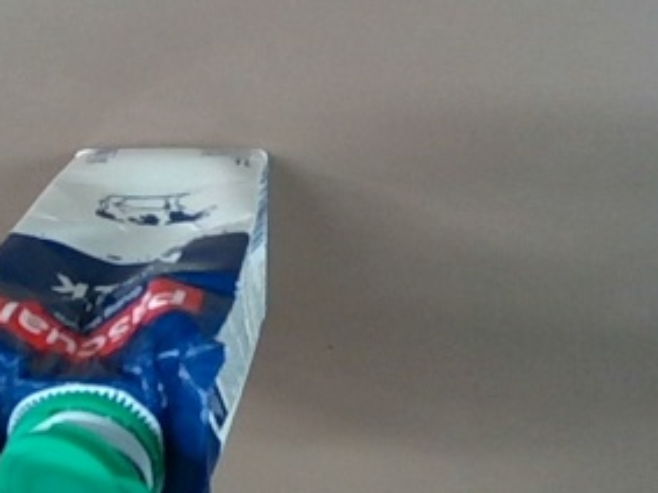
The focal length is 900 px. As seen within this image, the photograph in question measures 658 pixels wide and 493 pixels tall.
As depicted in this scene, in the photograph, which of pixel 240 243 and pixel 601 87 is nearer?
pixel 240 243

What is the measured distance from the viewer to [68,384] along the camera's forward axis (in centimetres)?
17.0

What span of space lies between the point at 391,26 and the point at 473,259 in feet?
0.319

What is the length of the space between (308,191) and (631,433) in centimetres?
17.0

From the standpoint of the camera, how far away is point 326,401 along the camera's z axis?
380 mm

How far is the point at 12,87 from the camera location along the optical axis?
0.333 meters

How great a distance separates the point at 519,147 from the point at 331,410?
0.132 metres

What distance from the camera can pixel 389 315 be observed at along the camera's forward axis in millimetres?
369

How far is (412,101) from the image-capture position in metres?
0.343

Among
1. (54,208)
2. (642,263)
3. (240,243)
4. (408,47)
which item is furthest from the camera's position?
(642,263)

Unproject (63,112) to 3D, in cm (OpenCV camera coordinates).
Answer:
(-10.2, -5.2, 33.7)

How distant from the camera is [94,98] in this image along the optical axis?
1.103 ft

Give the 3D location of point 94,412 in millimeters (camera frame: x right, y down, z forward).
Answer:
(-44, 31, 166)

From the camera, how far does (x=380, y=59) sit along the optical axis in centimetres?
33.7

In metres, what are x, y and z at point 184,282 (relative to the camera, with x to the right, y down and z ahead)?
(-0.033, 0.008, 0.205)

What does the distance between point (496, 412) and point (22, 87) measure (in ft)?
0.763

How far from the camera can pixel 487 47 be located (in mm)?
338

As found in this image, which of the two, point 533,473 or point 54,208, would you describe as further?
point 533,473

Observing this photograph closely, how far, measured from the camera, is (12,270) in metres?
0.217

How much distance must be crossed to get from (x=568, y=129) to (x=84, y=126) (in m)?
0.185

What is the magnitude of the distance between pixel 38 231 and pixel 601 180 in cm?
21.6

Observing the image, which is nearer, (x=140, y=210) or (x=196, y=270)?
(x=196, y=270)

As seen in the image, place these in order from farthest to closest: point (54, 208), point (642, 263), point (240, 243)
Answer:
point (642, 263), point (54, 208), point (240, 243)
